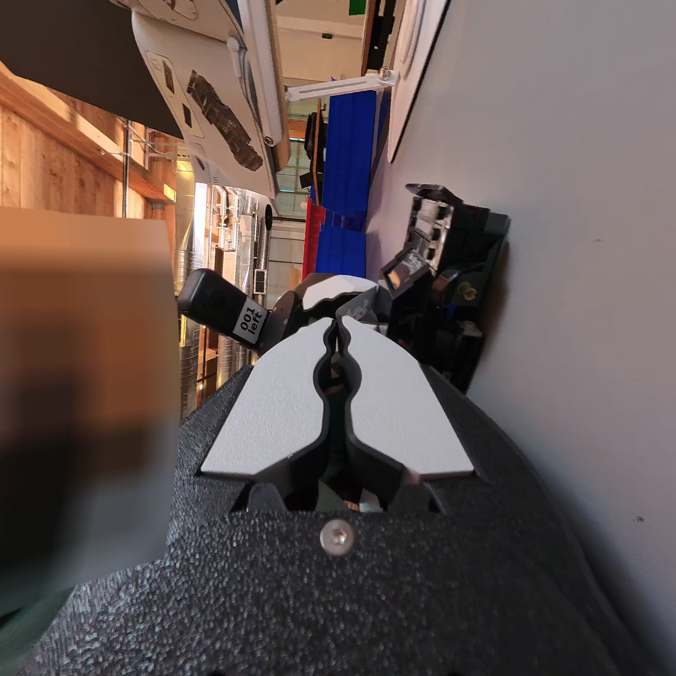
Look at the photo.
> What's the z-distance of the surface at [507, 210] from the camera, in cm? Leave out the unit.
11.4
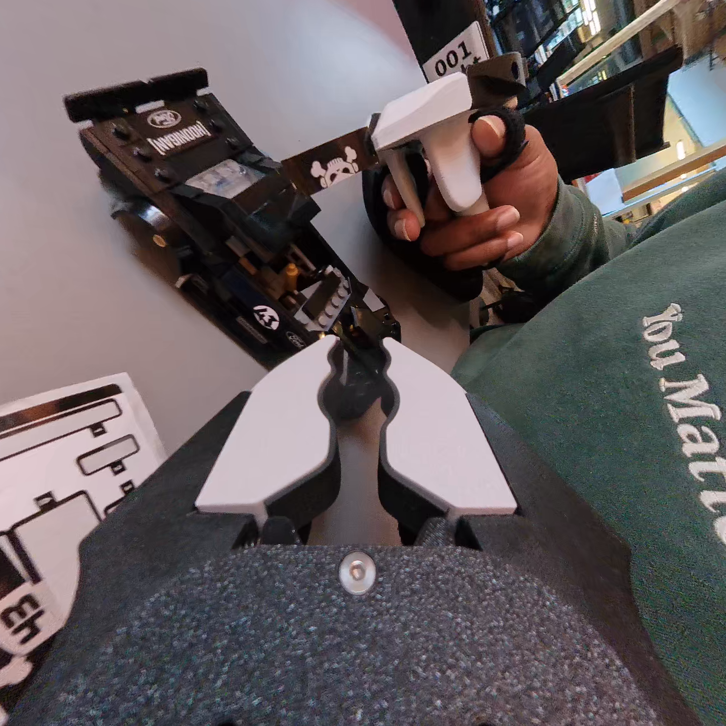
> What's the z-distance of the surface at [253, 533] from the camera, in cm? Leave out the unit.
6.1
